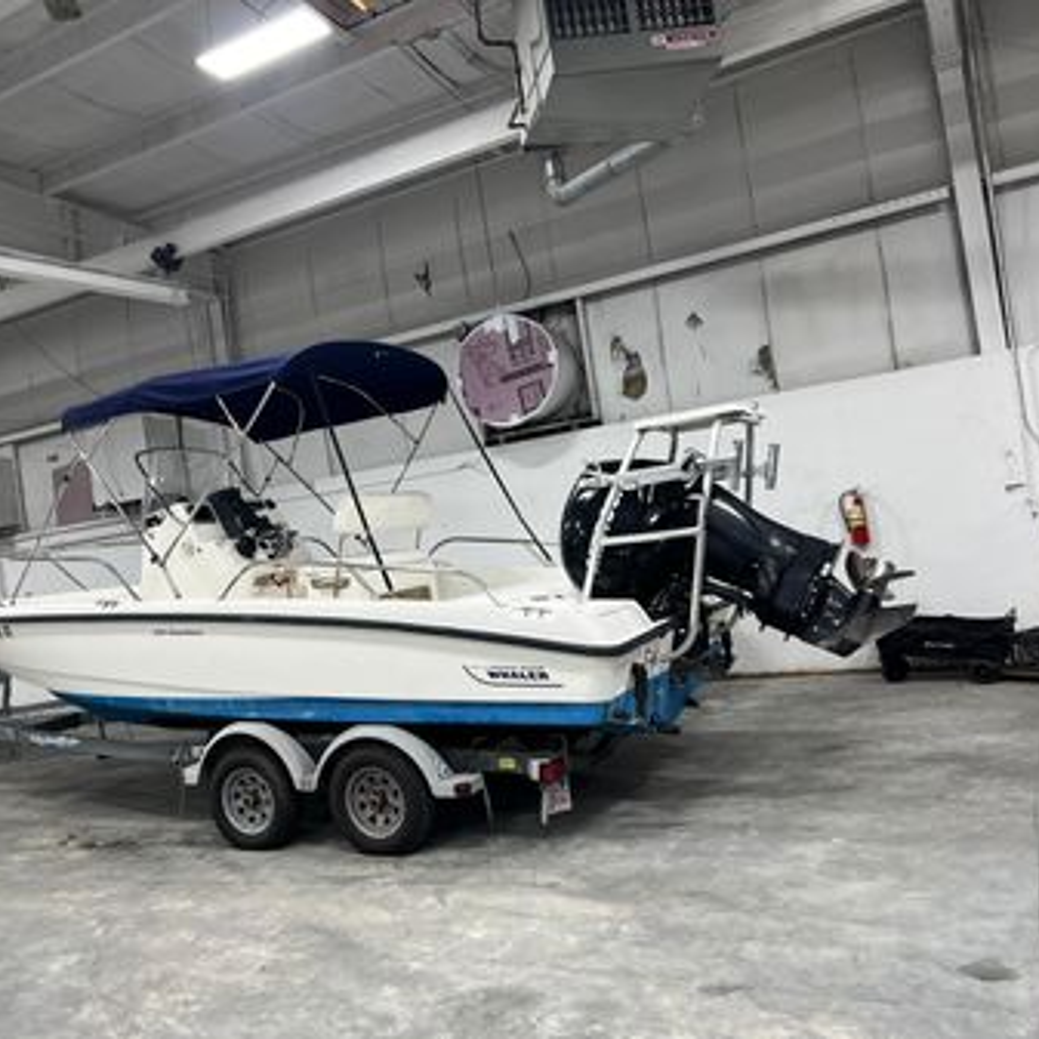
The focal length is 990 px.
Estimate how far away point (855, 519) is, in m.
6.395
